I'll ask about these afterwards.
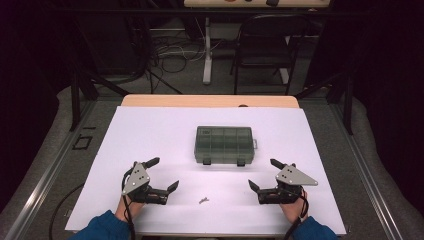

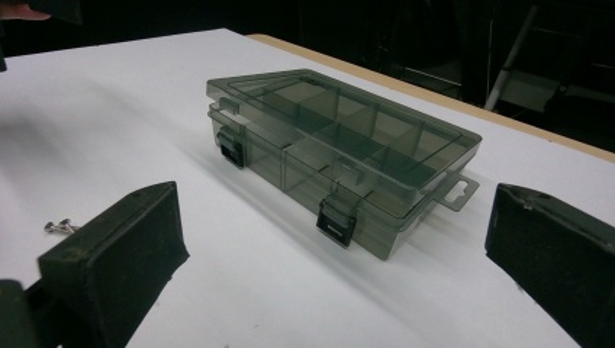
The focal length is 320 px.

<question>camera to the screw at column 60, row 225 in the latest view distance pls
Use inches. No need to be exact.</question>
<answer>The screw at column 60, row 225 in the latest view lies at roughly 8 inches from the camera.</answer>
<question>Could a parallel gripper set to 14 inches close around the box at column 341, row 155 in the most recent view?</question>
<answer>Yes.</answer>
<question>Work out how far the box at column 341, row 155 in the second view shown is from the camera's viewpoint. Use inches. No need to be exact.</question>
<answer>The box at column 341, row 155 in the second view shown sits 8 inches from the camera.</answer>
